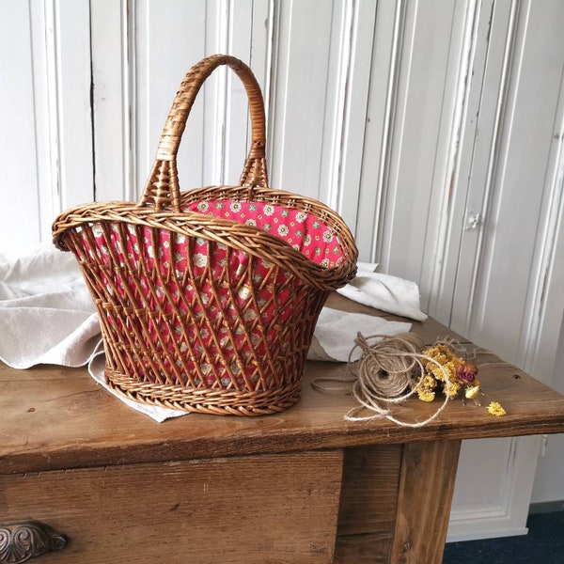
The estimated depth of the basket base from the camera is 97.2cm.
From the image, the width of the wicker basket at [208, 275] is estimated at 37.9cm.
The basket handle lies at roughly 92.9cm from the camera.
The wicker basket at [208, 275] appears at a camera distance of 90.5cm.
